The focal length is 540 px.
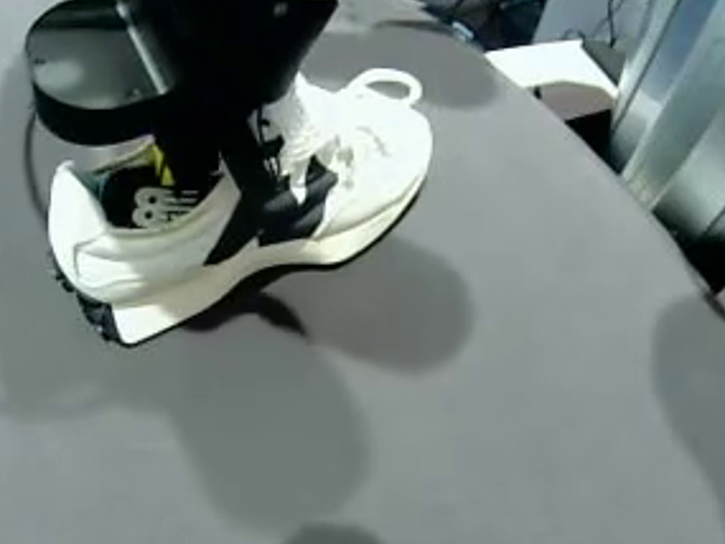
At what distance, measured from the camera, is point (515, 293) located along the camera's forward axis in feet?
1.304

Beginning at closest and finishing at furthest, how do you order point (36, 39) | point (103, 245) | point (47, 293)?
1. point (36, 39)
2. point (103, 245)
3. point (47, 293)

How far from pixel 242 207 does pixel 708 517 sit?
0.397 meters

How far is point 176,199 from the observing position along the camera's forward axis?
0.308 meters

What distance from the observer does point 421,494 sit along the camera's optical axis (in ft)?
0.995

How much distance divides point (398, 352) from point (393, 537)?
0.122 meters

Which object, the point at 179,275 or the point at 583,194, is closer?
the point at 179,275

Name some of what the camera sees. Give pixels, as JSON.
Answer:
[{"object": "shoe", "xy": [250, 217]}]

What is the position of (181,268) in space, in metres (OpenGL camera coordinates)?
(-0.106, 0.004, -0.308)

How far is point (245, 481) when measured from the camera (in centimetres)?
29.3

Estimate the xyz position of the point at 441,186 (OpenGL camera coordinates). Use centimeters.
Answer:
(6.7, 7.3, -45.0)

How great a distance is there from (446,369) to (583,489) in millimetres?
125

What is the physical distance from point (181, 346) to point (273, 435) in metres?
0.087

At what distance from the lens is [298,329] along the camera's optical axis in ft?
1.168

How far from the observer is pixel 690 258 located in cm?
81.5

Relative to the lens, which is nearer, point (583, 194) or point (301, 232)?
point (301, 232)

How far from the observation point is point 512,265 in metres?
0.413

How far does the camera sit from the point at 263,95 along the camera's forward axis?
0.742ft
